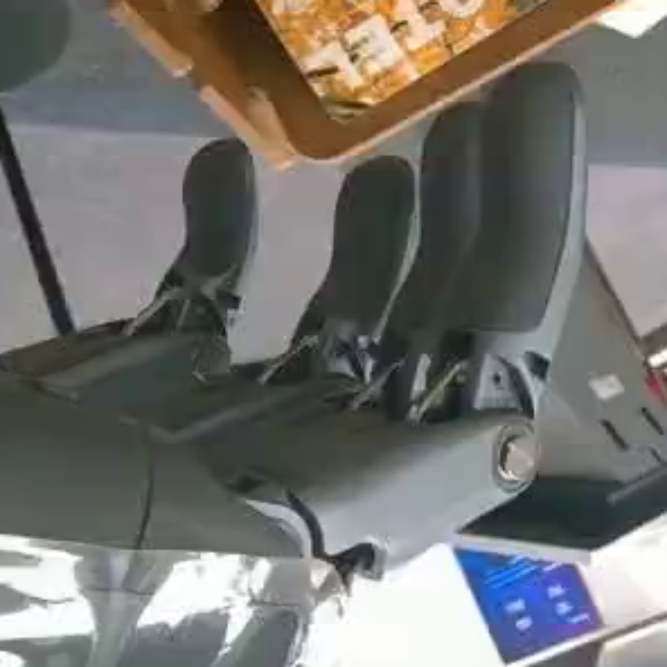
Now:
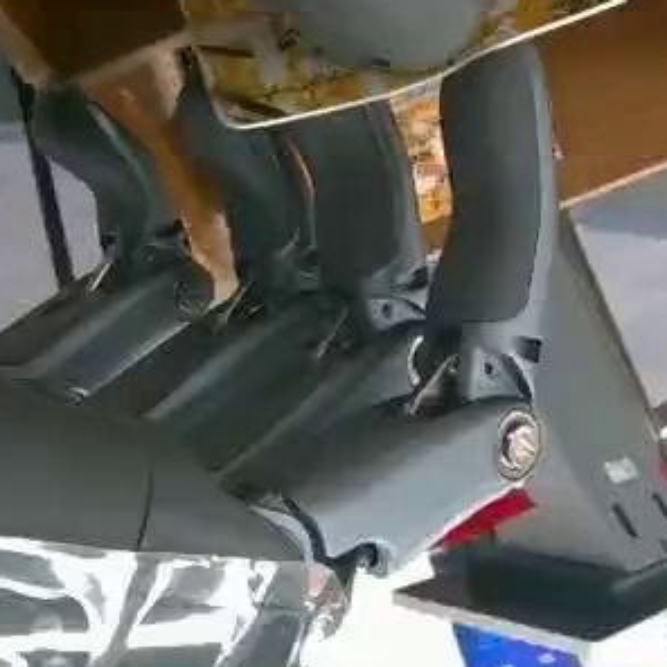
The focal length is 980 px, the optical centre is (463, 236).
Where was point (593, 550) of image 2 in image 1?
[587, 467]
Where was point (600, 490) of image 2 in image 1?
[588, 408]
